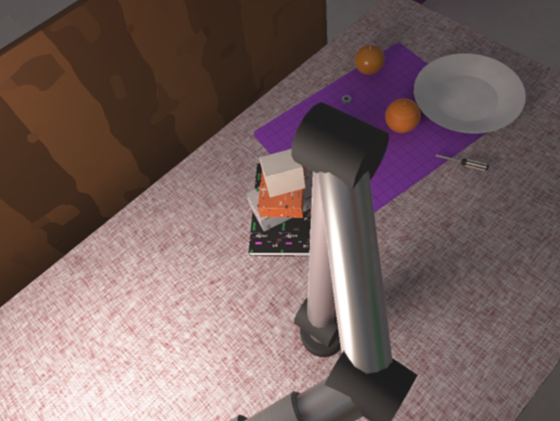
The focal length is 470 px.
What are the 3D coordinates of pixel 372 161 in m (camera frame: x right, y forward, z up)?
(0.082, 0.412, 0.044)

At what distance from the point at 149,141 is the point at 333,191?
1022 mm

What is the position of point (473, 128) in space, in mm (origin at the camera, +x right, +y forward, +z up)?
(413, 994, 175)

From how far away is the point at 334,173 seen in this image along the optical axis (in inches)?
15.92

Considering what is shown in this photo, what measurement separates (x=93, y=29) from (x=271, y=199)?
55.2 cm

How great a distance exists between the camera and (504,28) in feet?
7.076

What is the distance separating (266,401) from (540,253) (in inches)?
22.27

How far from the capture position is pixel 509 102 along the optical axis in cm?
102.1

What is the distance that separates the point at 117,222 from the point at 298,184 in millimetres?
416

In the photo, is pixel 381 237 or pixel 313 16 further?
pixel 313 16

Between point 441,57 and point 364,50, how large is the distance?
0.603 ft

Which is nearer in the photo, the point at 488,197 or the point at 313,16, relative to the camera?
the point at 488,197

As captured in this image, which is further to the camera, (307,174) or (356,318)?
(307,174)

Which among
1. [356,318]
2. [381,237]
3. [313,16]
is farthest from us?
[313,16]

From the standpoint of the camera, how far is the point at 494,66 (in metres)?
1.068

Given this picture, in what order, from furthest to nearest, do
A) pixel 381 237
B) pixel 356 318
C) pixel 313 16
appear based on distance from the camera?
pixel 313 16 > pixel 381 237 > pixel 356 318

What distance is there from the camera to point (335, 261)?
42.1cm

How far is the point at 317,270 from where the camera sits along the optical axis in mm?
576

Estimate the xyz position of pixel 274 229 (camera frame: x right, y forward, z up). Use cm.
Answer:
(-1.2, 92.9, -3.7)

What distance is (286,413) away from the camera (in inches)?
17.27

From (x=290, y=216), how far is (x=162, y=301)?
0.297 metres

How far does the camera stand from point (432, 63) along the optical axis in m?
1.087

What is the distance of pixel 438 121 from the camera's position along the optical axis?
39.66 inches
